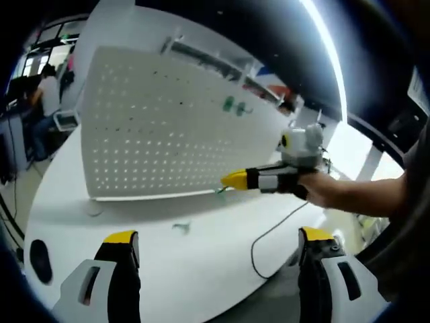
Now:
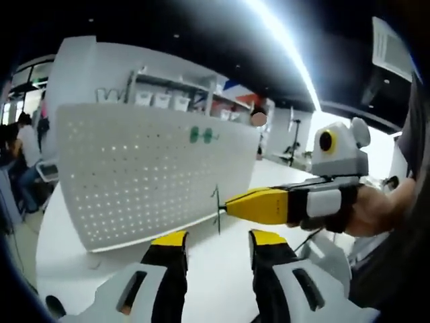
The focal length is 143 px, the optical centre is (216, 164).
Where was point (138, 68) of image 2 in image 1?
[175, 36]
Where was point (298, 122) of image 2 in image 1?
[323, 126]
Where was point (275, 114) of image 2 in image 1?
[302, 112]
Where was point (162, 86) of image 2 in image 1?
[197, 58]
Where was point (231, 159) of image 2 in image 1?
[255, 139]
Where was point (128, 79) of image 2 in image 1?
[163, 46]
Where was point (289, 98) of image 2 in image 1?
[320, 101]
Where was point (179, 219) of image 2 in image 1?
[190, 183]
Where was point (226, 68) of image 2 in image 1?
[263, 55]
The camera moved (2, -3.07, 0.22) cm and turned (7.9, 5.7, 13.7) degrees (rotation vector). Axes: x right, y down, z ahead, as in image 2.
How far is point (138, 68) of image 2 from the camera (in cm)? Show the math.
Match in image 1: (175, 36)
Lens distortion: too large to triangulate
Depth by eye ≈ 151.7 cm
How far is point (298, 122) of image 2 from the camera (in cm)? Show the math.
Match in image 1: (323, 126)
Lens distortion: too large to triangulate
Depth by eye ≈ 198.1 cm
